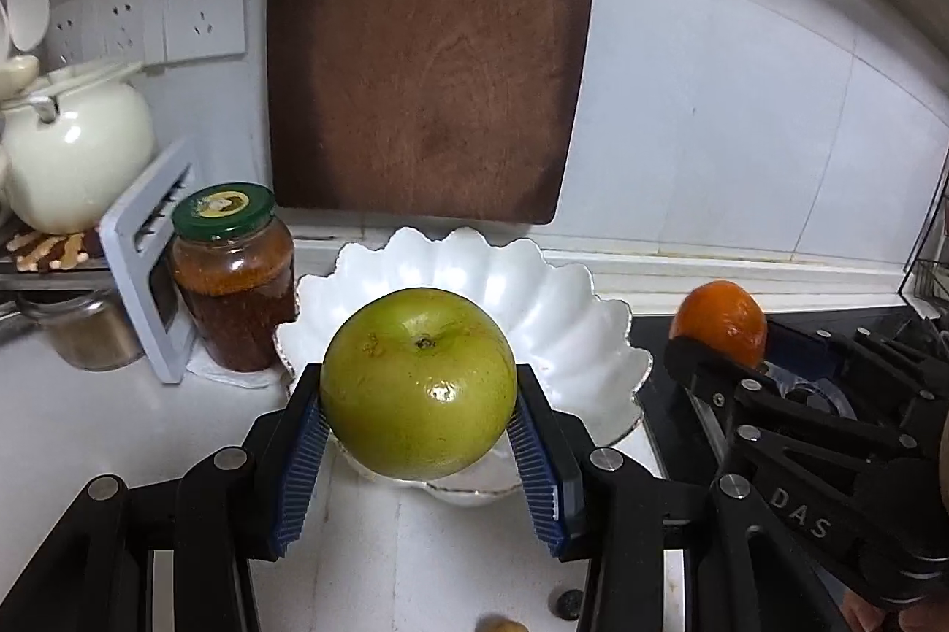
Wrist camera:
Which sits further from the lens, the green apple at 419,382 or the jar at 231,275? It would be the jar.
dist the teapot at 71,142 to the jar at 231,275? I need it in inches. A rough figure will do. About 7 inches.
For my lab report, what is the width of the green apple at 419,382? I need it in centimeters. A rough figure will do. 4 centimeters or so.
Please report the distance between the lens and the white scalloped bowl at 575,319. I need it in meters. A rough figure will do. Its depth is about 0.39 meters.
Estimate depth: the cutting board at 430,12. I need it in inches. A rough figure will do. About 12 inches.
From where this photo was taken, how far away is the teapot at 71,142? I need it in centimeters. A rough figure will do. That's 25 centimeters.
